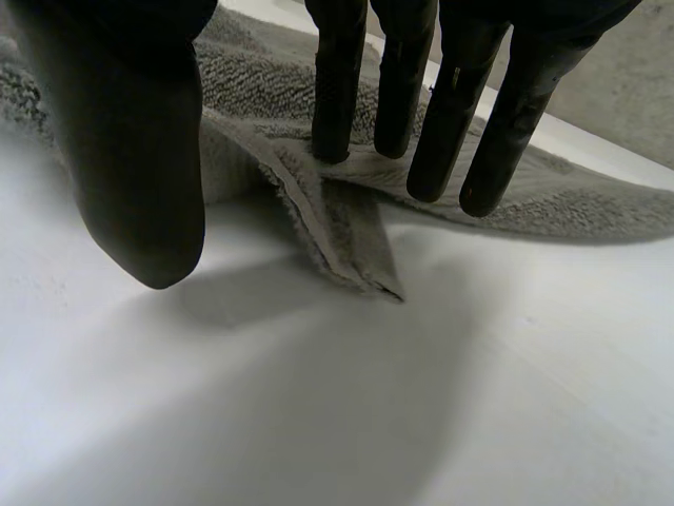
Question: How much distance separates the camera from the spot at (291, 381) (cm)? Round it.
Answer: ~11 centimeters

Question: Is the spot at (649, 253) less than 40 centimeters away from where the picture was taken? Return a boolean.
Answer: true

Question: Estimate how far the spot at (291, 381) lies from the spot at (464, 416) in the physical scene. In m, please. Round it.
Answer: ~0.05 meters

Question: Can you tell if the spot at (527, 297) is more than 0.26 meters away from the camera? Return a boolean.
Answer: false

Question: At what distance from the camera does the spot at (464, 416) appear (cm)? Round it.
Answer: ~12 centimeters

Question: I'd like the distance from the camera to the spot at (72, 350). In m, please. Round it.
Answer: ~0.10 meters

